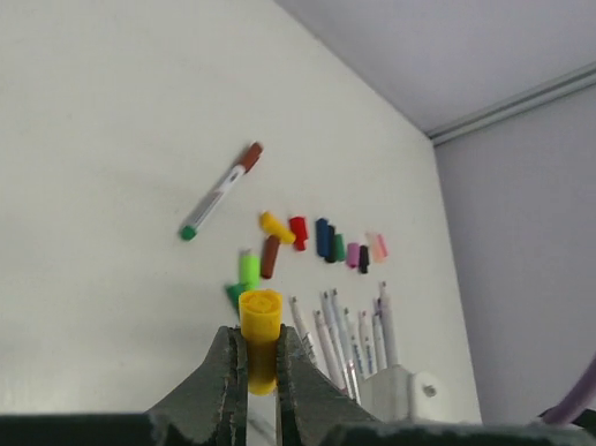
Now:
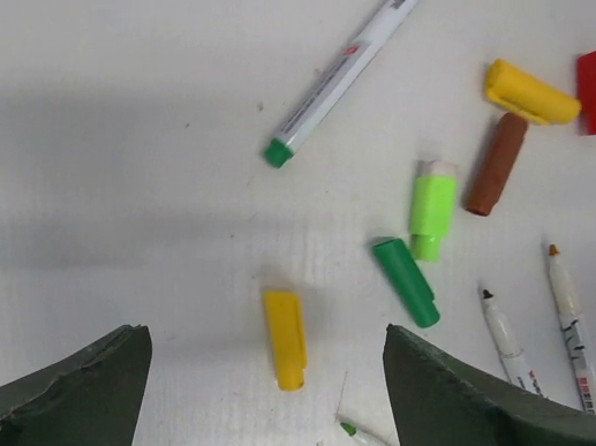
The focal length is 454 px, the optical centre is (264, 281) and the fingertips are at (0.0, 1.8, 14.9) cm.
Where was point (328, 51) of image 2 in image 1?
[204, 193]
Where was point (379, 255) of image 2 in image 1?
[228, 292]
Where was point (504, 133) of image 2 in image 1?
[270, 244]
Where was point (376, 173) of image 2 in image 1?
[224, 253]
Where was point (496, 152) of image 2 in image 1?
[268, 252]
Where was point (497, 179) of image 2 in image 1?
[270, 262]
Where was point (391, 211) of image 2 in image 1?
[231, 272]
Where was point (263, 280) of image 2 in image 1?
[182, 297]
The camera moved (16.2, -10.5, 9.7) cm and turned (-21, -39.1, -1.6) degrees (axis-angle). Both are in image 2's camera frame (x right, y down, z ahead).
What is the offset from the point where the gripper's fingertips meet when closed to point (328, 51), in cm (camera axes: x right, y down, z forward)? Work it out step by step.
In image 1: (204, 193)
Lens distortion: small
Without the rotation = (204, 193) rotated by (21, 39.1, 1.6) degrees = (575, -44)
Shift in x = 575 - 328 = 247 px
Pixels from centre = 575 - 264 = 311 px
Depth = (focal length · move right - pixels from centre · move ahead) / shift = (454 · 16.2 - 311 · 9.7) / 247 = (7354.8 - 3016.7) / 247 = 4338.1 / 247 = 17.6 cm
Right of the camera = (x - centre x) · depth / focal length = (328 - 264) · 17.6 / 454 = 2.5 cm
Down from the camera = (y - centre y) · depth / focal length = (51 - 281) · 17.6 / 454 = -8.9 cm
From the fingertips = (right, down, depth) - fingertips = (2.5, -8.9, 17.6) - (0.0, 1.8, 14.9) = (2.5, -10.7, 2.7) cm
If I closed now, would that point be between the fingertips? no
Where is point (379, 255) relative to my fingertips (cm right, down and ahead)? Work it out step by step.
In image 1: (228, 292)
Lens distortion: small
Without the rotation = (228, 292) rotated by (21, 39.1, 1.6) degrees = (594, 98)
Shift in x = 594 - 379 = 215 px
Pixels from centre = 594 - 264 = 330 px
Depth = (focal length · move right - pixels from centre · move ahead) / shift = (454 · 16.2 - 330 · 9.7) / 215 = (7354.8 - 3201) / 215 = 4153.8 / 215 = 19.3 cm
Right of the camera = (x - centre x) · depth / focal length = (379 - 264) · 19.3 / 454 = 4.9 cm
Down from the camera = (y - centre y) · depth / focal length = (255 - 281) · 19.3 / 454 = -1.1 cm
From the fingertips = (right, down, depth) - fingertips = (4.9, -1.1, 19.3) - (0.0, 1.8, 14.9) = (4.9, -2.9, 4.4) cm
If I closed now, would that point be between the fingertips? no
